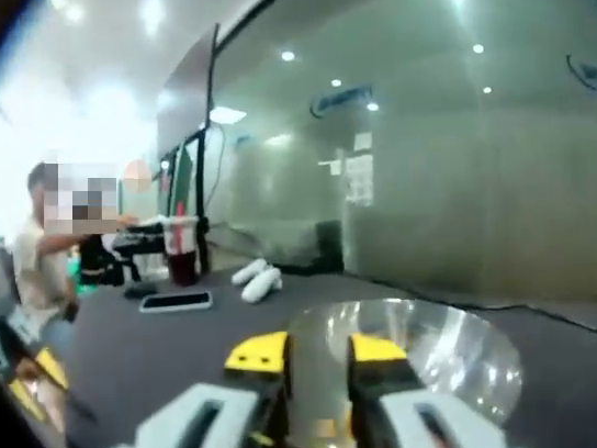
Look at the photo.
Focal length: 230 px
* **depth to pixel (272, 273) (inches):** 20
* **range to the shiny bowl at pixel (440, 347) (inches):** 6
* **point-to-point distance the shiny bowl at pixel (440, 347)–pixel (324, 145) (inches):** 26
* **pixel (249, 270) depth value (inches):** 23
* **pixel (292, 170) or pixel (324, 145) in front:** pixel (324, 145)
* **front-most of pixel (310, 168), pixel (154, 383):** pixel (154, 383)
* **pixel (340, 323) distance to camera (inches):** 8
